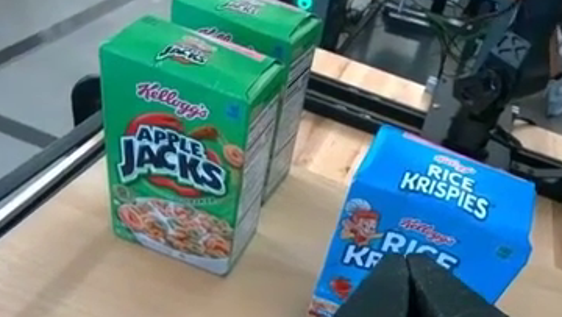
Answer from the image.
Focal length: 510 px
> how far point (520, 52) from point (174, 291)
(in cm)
47.1 cm.
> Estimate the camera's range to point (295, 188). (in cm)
36.5 cm.
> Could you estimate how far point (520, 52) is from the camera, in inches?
21.8 in.
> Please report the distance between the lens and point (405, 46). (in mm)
2743 mm.
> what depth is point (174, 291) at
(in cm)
28.4 cm.
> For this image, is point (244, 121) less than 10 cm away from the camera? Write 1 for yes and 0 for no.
0
